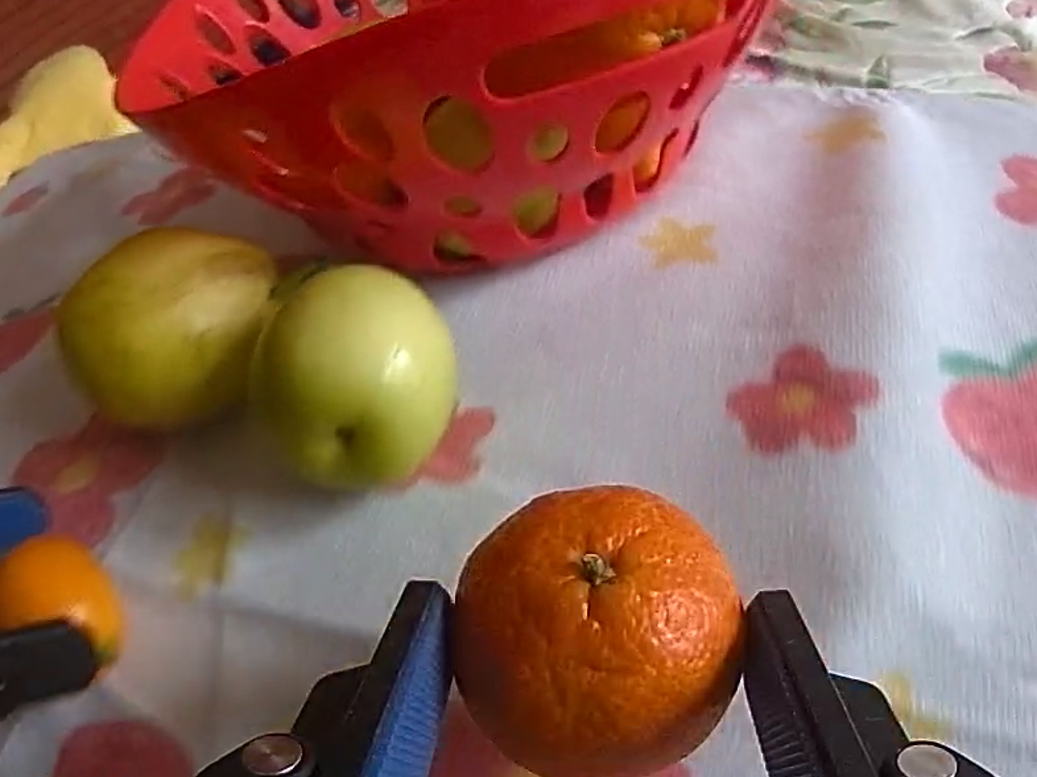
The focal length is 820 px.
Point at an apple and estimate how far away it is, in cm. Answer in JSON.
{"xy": [356, 355], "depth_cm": 16.8}
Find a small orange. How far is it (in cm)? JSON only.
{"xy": [599, 611], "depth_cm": 10.3}
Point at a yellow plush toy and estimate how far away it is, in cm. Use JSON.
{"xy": [63, 99], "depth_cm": 61.3}
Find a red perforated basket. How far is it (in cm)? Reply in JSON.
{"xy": [290, 81], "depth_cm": 14.8}
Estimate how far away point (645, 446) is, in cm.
19.1
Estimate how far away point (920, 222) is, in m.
0.231
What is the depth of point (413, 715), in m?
0.094
